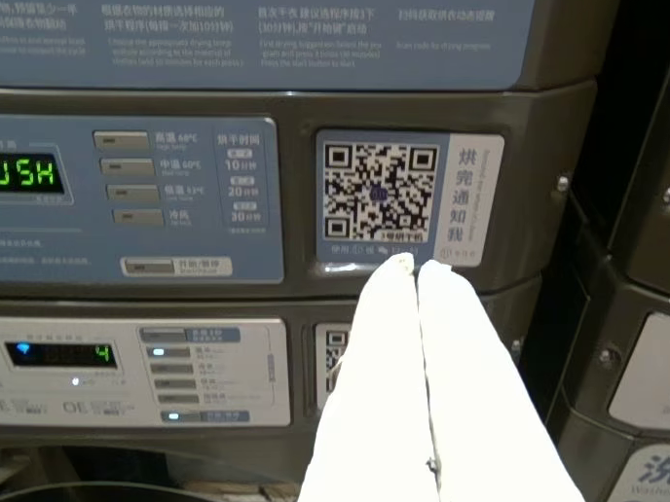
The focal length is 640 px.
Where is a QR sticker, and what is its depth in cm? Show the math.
Position in the image: (376, 173)
Edges: (324, 193), (434, 193)
Size in the image = 434 - 324 = 110 px
True size: about 6.1 cm
Distance from the camera = focal length * true size / size in the image = 640 * 6.1 / 110 = 35.5 cm
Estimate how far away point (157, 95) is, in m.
0.307
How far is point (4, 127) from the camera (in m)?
0.314
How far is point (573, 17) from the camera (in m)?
0.303
